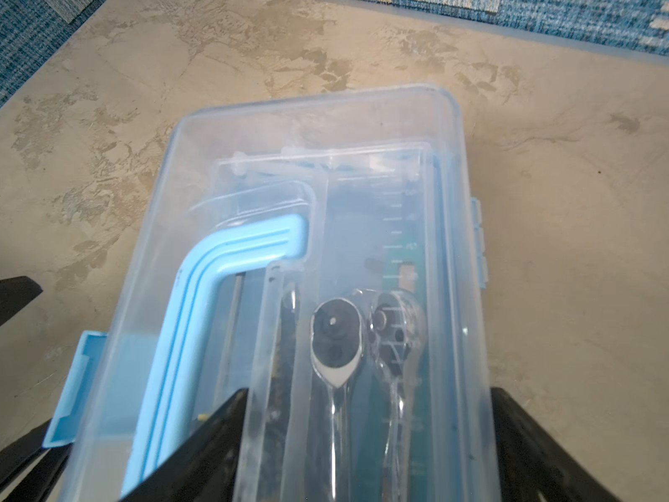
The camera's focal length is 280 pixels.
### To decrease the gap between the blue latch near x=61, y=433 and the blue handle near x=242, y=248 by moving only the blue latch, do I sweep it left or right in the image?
right

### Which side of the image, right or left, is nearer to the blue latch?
left

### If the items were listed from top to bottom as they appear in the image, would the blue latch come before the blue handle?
no

